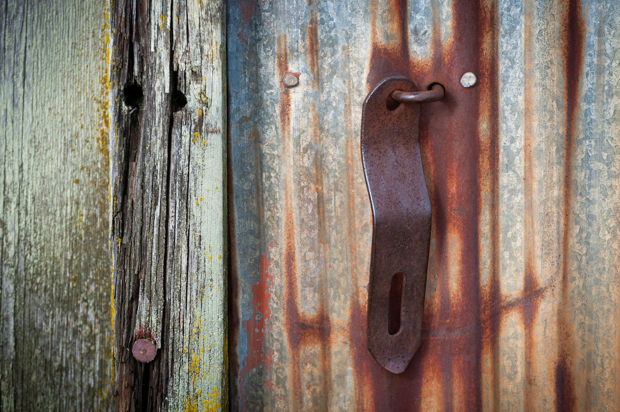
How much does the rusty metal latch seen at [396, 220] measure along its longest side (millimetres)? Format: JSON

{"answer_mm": 180}

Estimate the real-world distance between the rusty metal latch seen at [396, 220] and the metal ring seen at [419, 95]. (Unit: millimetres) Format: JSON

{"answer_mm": 74}

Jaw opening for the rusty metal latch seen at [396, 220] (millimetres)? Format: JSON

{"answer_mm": 33}

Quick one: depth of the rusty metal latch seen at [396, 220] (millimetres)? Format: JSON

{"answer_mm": 245}

